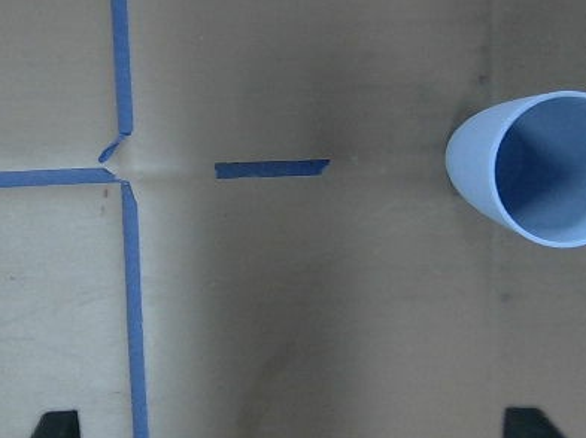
Question: Is the cup right of the gripper or left of it?
a: left b: right
Answer: b

Question: how far is the cup in front of gripper along the direction its pointing
a: 0.137 meters b: 0.273 meters c: 0.546 meters
Answer: b

Question: in the cam frame, jaws up or down toward the cup
a: up b: down
Answer: a

